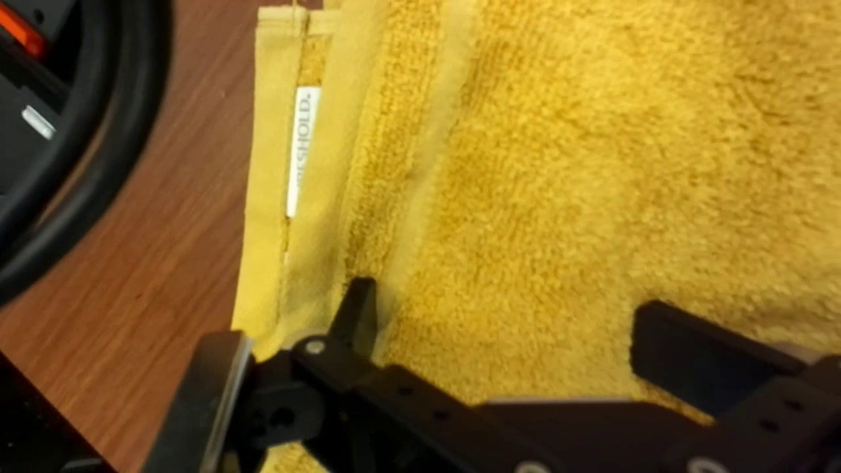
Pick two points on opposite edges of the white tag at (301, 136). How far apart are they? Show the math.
Real span: about 4.6 cm
Edges: (290, 218), (309, 86)
Apparent span = sqrt((309 - 290)^2 + (218 - 86)^2) = 133 px
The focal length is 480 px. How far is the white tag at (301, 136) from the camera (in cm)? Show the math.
Depth = focal length * real span / apparent span = 480 * 4.6 / 133 = 16.6 cm
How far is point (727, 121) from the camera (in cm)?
13.3
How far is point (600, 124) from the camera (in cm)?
14.0
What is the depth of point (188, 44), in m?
0.179
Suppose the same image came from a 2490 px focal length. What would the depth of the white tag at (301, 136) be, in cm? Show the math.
Depth = focal length * real span / apparent span = 2490 * 4.6 / 133 = 86.1 cm
